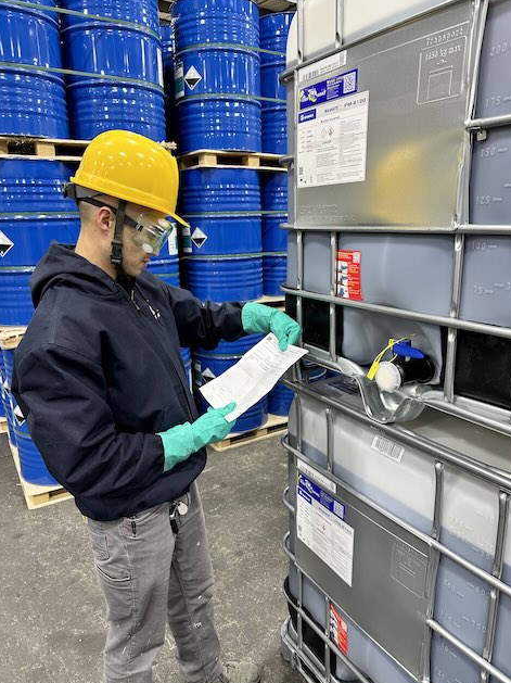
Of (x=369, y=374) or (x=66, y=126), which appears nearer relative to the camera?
(x=369, y=374)

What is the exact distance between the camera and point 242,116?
12.0 ft

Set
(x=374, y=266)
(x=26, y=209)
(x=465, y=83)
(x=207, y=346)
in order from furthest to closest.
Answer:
(x=26, y=209) → (x=207, y=346) → (x=374, y=266) → (x=465, y=83)

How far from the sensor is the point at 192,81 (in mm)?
3559

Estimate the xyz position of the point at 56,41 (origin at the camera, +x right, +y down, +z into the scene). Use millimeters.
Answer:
(-1224, -1846, 2979)

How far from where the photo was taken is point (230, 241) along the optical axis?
3.81 metres

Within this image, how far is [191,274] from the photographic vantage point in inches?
157

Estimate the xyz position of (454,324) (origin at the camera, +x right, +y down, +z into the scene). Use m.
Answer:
(0.42, -0.04, 1.02)

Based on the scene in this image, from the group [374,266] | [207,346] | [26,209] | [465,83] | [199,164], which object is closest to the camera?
[465,83]

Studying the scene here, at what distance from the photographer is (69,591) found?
257cm

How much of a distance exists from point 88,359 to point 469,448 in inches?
39.2

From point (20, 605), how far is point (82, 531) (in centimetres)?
62

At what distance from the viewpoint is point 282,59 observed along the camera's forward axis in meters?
3.89

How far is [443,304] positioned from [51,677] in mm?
2249

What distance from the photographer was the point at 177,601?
1825mm

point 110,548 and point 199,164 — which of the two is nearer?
point 110,548

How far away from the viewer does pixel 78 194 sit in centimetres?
142

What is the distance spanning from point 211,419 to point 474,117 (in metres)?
1.06

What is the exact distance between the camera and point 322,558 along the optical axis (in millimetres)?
1614

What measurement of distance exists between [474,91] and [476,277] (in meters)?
0.35

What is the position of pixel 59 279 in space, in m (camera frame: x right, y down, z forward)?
(-0.57, -0.18, 1.40)

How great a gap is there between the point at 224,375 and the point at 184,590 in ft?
2.73

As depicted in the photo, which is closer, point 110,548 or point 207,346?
point 110,548
